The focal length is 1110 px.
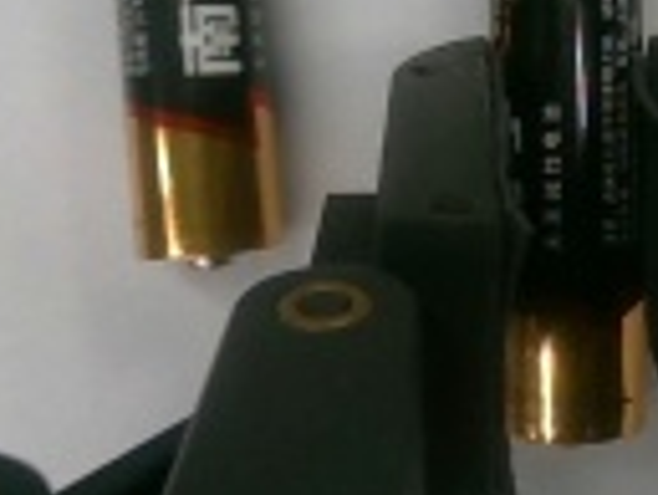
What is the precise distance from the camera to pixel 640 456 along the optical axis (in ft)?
0.36

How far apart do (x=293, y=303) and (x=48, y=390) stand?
0.06 metres

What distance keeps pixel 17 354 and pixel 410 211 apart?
0.07 m

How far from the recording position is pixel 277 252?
118mm

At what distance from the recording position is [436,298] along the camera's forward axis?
76 millimetres

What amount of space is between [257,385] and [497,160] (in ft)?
0.09

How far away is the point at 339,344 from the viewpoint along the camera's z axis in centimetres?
7.0

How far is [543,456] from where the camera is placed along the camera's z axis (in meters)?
0.11

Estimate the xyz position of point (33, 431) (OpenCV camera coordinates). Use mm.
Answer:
(-31, 20, 128)

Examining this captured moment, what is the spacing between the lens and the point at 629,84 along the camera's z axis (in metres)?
0.09

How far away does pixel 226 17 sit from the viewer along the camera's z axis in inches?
4.13

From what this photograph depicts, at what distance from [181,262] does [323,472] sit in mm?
63

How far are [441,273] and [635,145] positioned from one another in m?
0.03

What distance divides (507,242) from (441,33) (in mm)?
40

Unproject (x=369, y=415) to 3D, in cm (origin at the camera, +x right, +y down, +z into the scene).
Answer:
(0.3, 0.9, 6.4)

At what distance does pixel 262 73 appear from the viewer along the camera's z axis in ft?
0.35

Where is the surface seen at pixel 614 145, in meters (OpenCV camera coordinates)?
(0.024, -0.009, 0.091)

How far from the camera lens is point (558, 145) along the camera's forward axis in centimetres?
9.1
